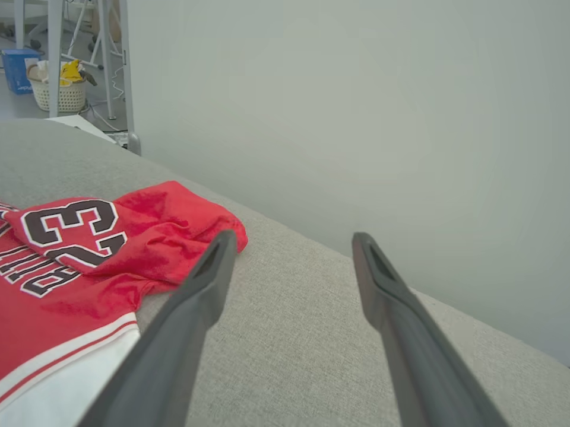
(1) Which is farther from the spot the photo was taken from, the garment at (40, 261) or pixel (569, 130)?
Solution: pixel (569, 130)
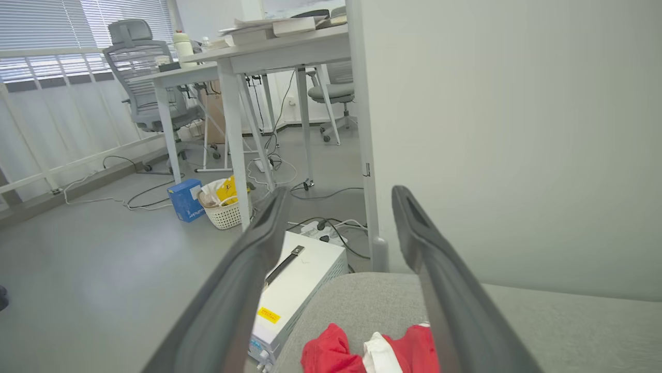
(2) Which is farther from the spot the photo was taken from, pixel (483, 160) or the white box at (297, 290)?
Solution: white box at (297, 290)
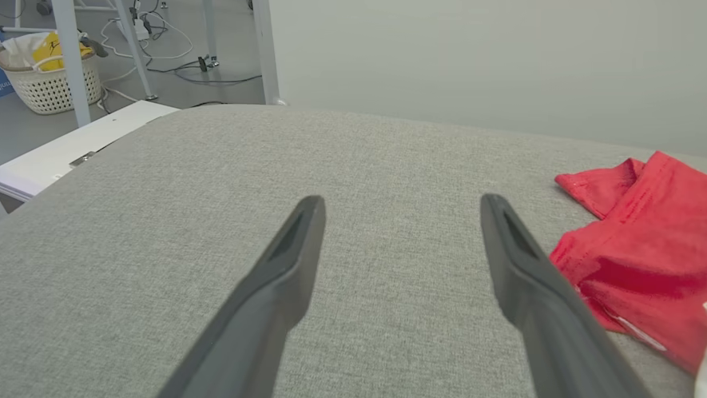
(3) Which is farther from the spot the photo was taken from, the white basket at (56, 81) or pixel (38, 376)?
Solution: white basket at (56, 81)
